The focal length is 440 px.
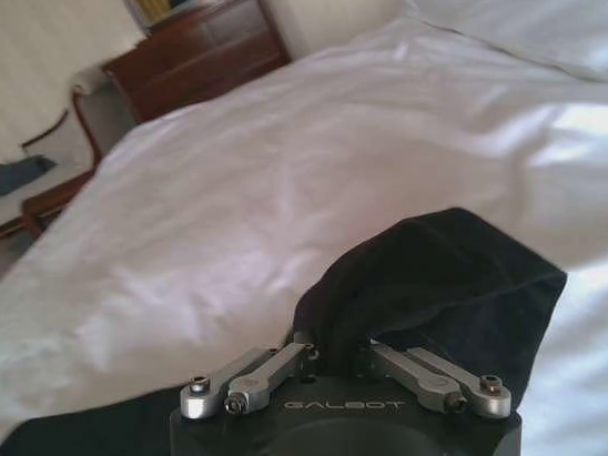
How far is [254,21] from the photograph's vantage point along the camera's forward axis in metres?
2.747

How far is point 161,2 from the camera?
305.8 centimetres

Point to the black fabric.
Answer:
[435,282]

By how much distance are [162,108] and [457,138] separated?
9.131 feet

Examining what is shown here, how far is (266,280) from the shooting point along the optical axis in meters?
0.497

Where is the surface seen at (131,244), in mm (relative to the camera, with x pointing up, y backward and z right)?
(-28, -718, -285)

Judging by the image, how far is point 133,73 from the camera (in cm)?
288.6

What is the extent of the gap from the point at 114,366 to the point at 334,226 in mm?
296

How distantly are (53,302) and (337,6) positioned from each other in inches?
120.81

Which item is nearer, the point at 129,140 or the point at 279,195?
the point at 279,195

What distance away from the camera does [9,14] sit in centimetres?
311.2

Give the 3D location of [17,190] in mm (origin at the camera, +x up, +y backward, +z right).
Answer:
(290, -3349, -2213)

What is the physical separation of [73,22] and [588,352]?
374.6cm

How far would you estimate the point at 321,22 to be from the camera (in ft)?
10.446

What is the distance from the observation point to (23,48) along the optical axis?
3221 millimetres

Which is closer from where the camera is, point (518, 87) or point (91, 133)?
point (518, 87)

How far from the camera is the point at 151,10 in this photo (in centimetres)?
307.9

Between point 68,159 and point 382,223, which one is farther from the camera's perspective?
point 68,159
